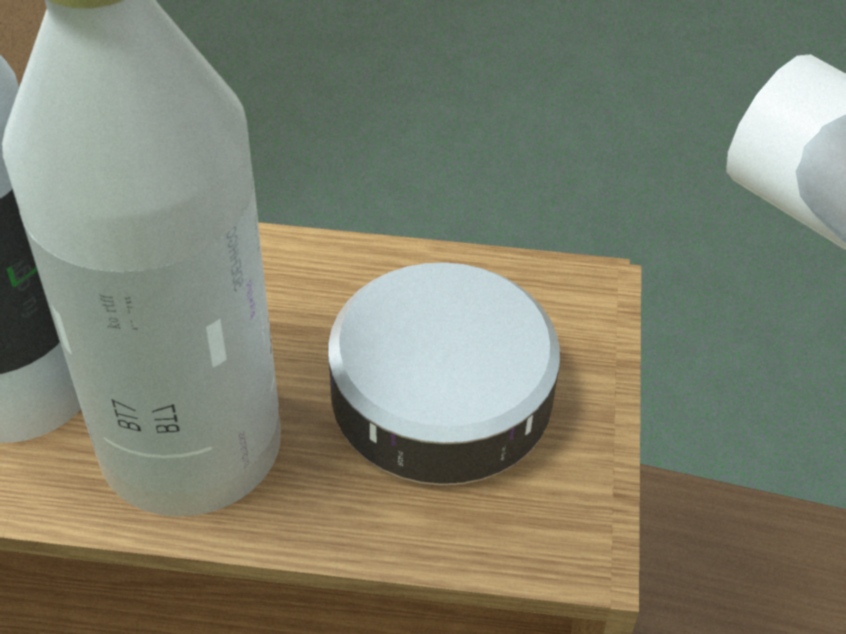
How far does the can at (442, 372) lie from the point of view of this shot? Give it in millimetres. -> About 449 millimetres.
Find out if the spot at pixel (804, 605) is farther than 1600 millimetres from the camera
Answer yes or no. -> No.
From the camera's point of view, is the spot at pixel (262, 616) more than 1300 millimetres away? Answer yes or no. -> No.
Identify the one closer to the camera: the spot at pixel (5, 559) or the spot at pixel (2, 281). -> The spot at pixel (2, 281).
